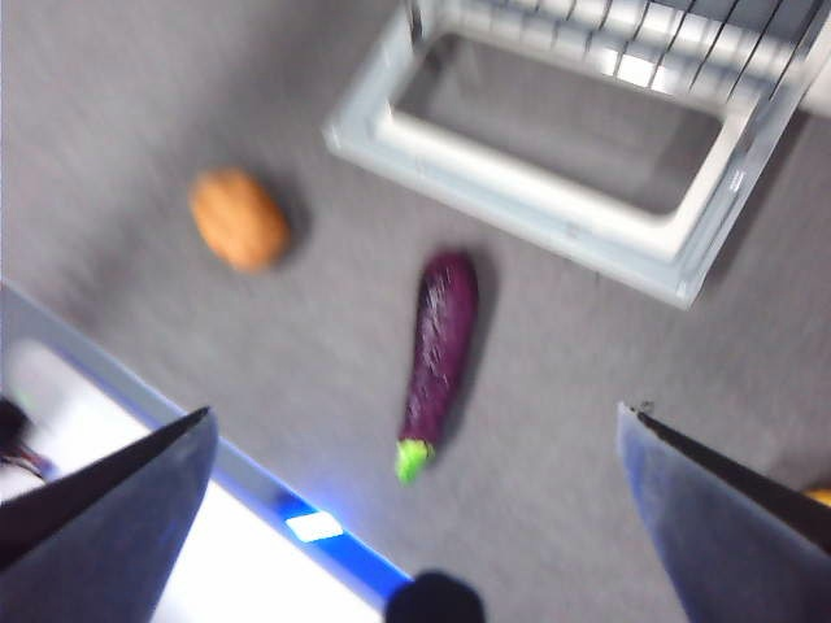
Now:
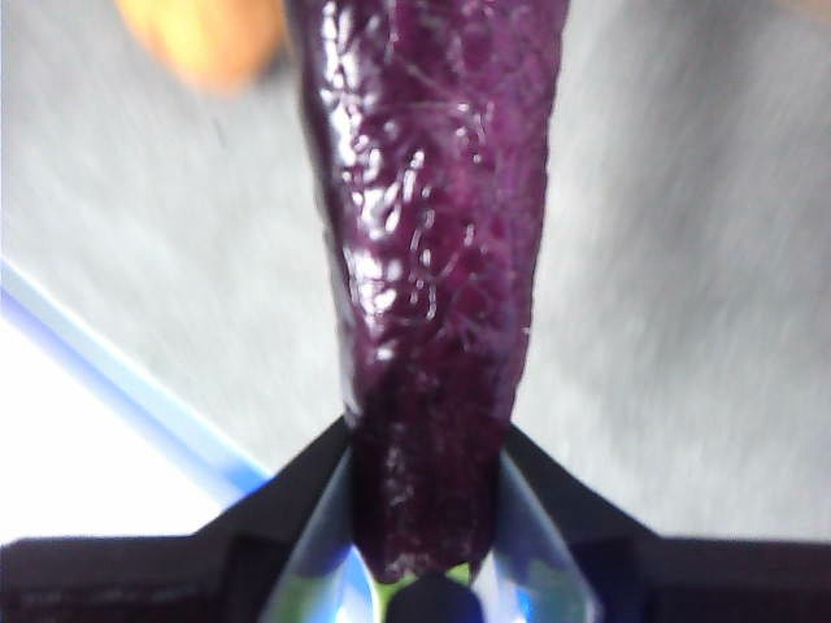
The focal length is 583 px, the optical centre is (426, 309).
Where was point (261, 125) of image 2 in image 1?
[271, 283]
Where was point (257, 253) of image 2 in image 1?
[266, 352]
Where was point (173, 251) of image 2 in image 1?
[217, 353]
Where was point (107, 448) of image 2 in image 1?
hidden
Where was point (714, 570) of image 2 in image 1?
on the gripper
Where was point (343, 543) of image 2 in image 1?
on the gripper
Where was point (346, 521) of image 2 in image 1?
on the gripper
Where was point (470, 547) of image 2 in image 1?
on the gripper
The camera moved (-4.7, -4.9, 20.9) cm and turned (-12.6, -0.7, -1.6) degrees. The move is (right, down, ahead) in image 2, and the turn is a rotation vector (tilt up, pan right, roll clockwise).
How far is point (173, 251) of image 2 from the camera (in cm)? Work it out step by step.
Match in image 1: (217, 353)
Lens distortion: small
Corrected for the turn = (217, 353) rotated by (12.6, 0.7, 1.6) degrees = (224, 218)
Disparity in x = 224 - 173 = 51 px
Pixels from centre = 224 - 426 = -202 px
Depth = (focal length * move right - pixels from centre * move ahead) / disparity = (583 * (-4.7) - (-202) * 20.9) / 51 = (-2740.1 - (-4221.8)) / 51 = 1481.7 / 51 = 29.1 cm
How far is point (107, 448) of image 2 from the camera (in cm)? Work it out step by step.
Match in image 1: hidden, so can't triangulate
Depth ~ 30.6 cm
